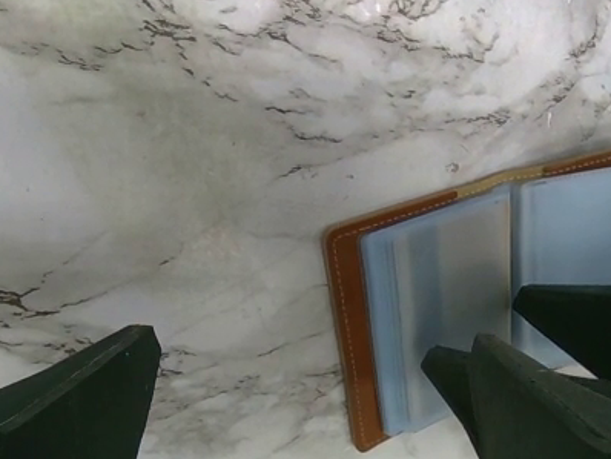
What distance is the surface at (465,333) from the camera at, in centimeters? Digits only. 24.6
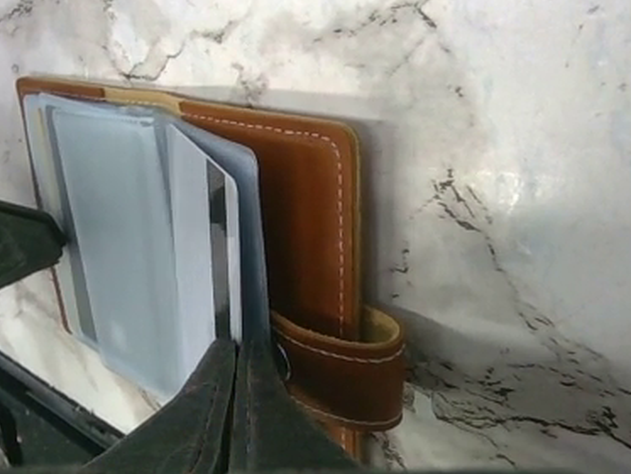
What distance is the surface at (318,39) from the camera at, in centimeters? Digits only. 14.6
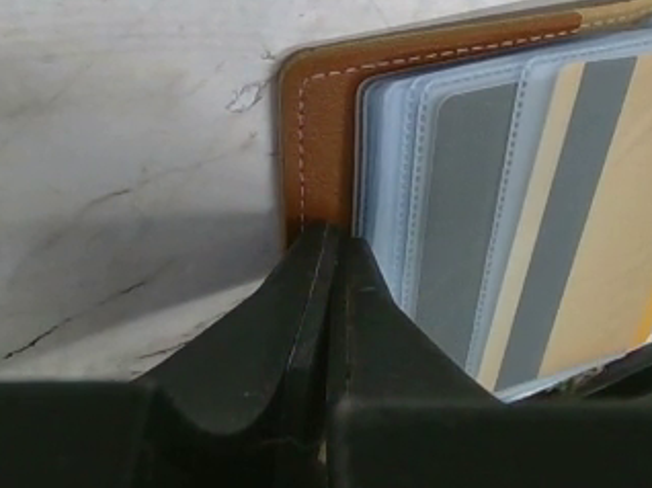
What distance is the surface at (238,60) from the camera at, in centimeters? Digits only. 12.4
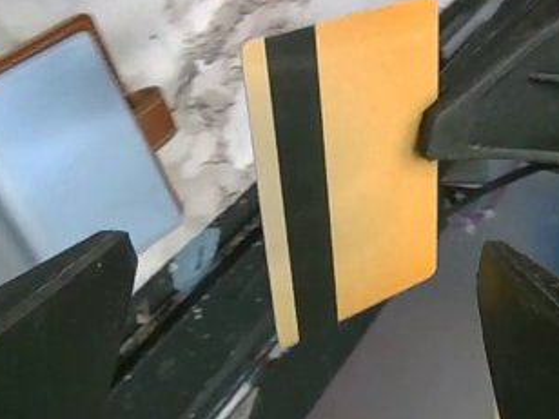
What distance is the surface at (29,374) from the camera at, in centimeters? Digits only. 10.4
